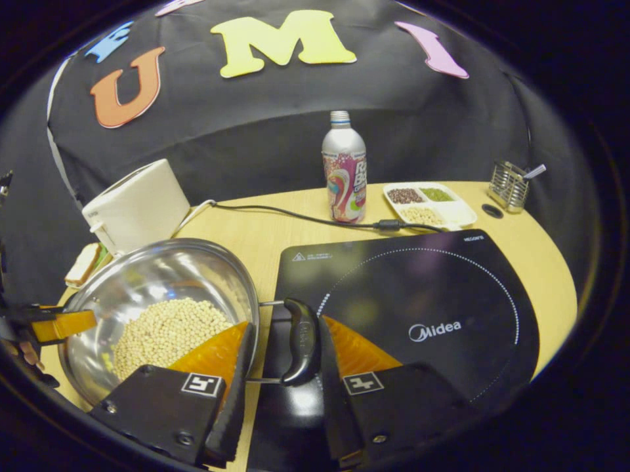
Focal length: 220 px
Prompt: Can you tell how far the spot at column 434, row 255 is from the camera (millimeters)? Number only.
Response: 203

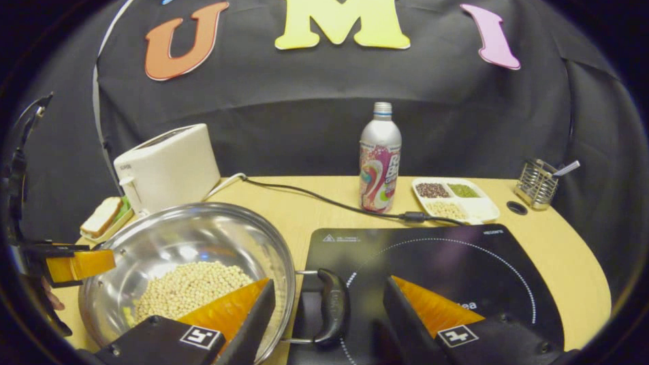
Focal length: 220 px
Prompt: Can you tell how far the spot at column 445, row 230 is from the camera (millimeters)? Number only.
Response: 240

